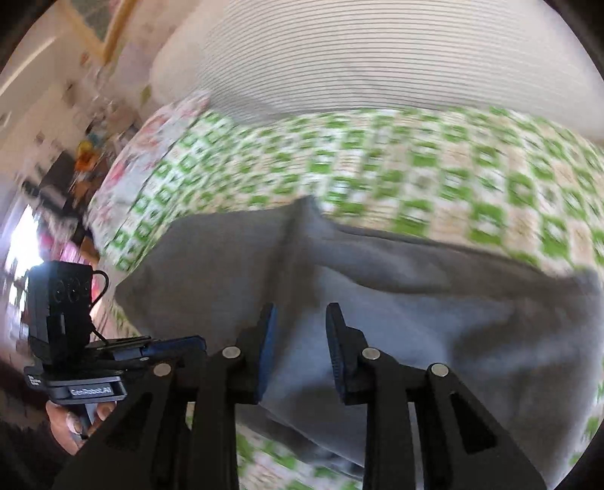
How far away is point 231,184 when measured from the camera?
0.40m

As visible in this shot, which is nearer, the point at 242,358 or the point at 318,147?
the point at 242,358

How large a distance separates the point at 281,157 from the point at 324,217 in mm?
193

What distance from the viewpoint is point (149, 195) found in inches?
17.16

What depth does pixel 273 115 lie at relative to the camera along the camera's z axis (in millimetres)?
508

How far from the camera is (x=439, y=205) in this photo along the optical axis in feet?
0.65

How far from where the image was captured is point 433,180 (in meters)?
0.21

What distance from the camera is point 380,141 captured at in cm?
28.8

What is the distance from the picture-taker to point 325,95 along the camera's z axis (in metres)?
0.41

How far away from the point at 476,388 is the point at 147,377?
0.18 meters

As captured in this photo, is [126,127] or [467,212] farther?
[126,127]

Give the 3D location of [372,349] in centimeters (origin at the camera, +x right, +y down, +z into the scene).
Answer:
(2.8, 3.8, 7.9)

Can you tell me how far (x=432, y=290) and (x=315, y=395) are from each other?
4.35 inches

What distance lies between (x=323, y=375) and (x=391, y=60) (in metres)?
0.46

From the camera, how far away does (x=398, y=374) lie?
0.06 m

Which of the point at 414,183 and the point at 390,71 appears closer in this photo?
the point at 414,183

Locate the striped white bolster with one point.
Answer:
(378, 56)

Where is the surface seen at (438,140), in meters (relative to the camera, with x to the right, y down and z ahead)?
(0.171, -0.135, 0.227)
